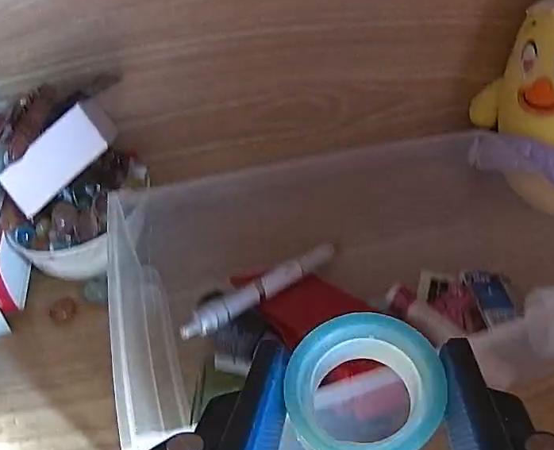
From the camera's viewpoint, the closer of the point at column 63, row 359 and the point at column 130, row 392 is the point at column 130, row 392.
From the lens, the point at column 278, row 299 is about 271 mm away.
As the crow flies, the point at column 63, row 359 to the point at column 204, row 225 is 125 mm.
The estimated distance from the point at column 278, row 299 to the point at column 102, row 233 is 115 mm.
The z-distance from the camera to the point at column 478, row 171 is 329 mm.
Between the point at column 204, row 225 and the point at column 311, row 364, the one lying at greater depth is the point at column 204, row 225.
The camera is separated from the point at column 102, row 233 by 285 mm.
